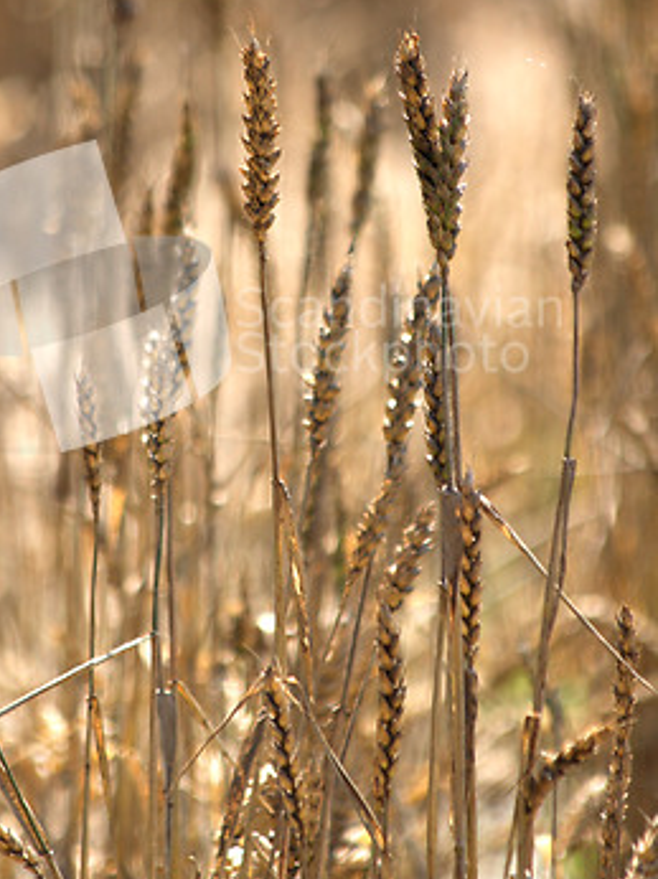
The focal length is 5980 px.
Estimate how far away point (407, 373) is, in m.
2.41
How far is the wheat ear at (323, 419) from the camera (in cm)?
243.8
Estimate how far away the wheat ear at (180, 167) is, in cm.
266.0
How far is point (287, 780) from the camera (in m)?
2.39
